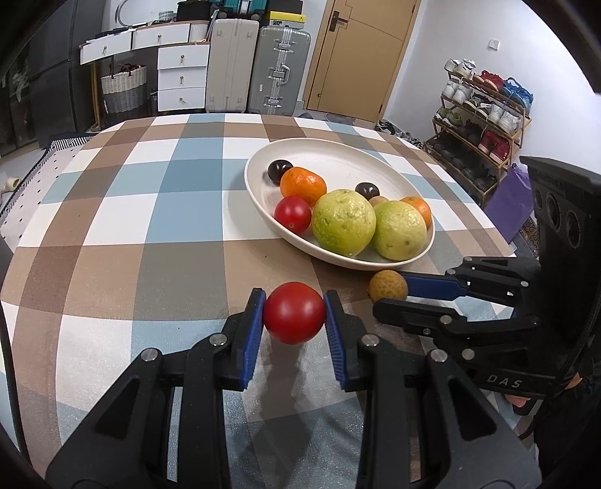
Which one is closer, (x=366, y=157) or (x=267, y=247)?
(x=267, y=247)

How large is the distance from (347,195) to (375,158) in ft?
0.515

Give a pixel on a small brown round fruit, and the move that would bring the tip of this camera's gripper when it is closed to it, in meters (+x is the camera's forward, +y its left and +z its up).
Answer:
(387,285), offset (0.012, -0.062, 0.002)

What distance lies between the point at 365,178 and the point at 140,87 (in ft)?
5.311

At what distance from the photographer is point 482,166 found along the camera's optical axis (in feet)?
3.718

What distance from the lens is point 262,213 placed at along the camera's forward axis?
16.4cm

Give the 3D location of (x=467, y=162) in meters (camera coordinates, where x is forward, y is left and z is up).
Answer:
(1.211, -1.194, 0.513)

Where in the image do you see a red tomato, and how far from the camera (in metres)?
[294, 318], 0.102 metres

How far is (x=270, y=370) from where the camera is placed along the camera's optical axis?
0.117m

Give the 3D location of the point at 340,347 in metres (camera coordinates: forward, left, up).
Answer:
(0.080, -0.017, -0.042)

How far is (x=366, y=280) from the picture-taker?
0.175m

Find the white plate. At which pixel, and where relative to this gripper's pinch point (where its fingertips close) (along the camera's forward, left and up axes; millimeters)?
(338,147), offset (151, -57, 151)

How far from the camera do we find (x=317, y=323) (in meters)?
0.106

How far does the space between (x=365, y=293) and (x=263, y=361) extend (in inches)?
3.57

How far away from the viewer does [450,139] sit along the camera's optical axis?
133.2 centimetres

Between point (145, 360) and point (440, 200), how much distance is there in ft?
1.279

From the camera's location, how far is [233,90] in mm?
1270

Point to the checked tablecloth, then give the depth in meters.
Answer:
[150,210], 0.178 meters

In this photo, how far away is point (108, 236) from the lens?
0.486 ft

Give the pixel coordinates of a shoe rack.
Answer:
(484, 120)

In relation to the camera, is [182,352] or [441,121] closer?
[182,352]

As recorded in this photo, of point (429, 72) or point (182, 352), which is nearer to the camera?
point (182, 352)
